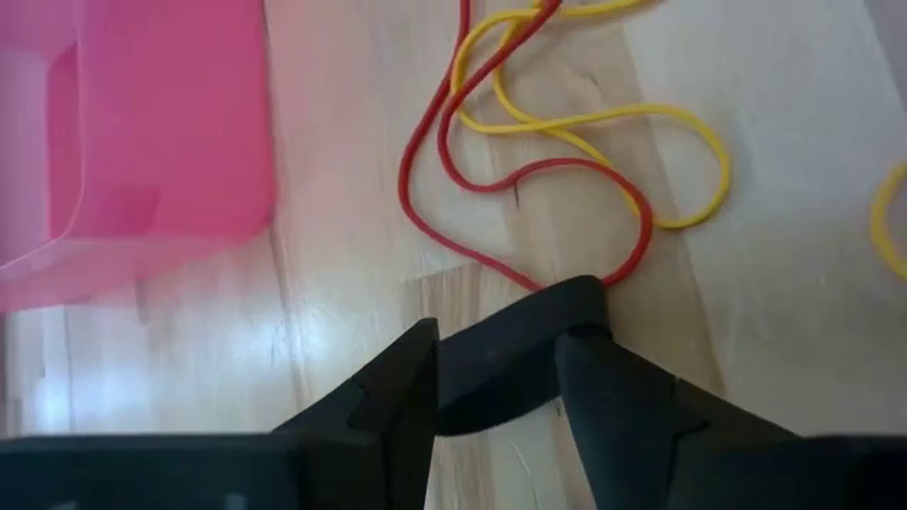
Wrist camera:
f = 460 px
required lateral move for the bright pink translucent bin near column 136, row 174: left
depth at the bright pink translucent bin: 134mm
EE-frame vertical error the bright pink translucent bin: 33mm up
